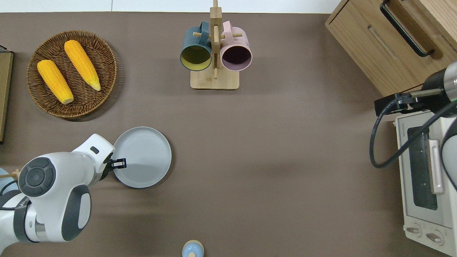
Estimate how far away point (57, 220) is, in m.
0.511
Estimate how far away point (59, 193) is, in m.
0.510
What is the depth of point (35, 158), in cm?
50.8
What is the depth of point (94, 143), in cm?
64.6
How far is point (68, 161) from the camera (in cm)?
53.7
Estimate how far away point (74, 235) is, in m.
0.539
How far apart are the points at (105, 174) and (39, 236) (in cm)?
20.5
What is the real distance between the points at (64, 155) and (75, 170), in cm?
3.8
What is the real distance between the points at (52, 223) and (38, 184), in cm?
8.2
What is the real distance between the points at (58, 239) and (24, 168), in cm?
14.7
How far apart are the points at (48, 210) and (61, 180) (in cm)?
5.8
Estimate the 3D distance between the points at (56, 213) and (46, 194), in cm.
4.7
